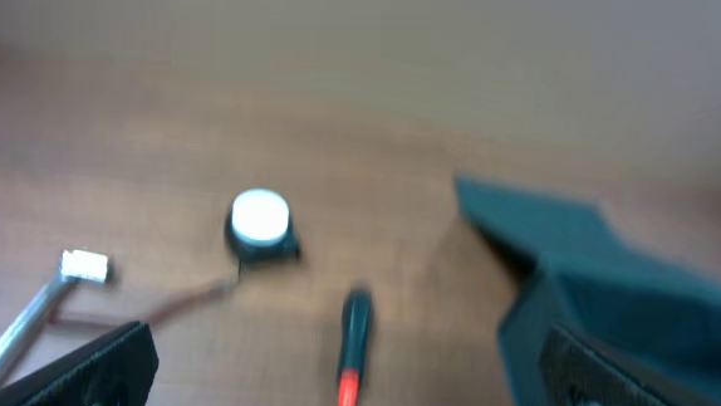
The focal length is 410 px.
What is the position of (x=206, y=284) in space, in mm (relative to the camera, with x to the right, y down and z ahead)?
(-116, 61, 304)

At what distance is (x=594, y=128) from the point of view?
24.80 inches

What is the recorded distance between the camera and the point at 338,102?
0.61 m

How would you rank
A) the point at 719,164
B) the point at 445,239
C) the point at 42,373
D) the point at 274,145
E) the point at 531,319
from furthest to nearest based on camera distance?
the point at 719,164 → the point at 274,145 → the point at 445,239 → the point at 531,319 → the point at 42,373

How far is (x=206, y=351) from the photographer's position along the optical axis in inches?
10.32

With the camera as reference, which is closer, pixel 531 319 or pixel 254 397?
pixel 254 397

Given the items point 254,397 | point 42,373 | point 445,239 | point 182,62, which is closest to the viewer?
point 42,373

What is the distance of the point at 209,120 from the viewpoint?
505 millimetres

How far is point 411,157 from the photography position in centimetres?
54.3

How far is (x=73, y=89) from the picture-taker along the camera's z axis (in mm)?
491

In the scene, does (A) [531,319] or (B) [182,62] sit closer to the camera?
(A) [531,319]

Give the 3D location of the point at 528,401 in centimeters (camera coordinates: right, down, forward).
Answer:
(11.0, 13.0, 26.9)

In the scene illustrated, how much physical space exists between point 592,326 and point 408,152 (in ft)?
1.00

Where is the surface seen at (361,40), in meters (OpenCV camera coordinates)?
(0.001, -0.223, 0.556)

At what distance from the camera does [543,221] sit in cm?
48.5

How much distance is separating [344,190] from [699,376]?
0.35 meters

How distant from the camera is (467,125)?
0.63 m

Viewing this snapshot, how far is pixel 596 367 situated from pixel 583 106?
628 mm

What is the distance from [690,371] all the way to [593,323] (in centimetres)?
10.8

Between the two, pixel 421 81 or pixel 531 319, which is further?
pixel 421 81

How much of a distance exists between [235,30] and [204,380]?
464mm

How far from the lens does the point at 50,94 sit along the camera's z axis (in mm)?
471
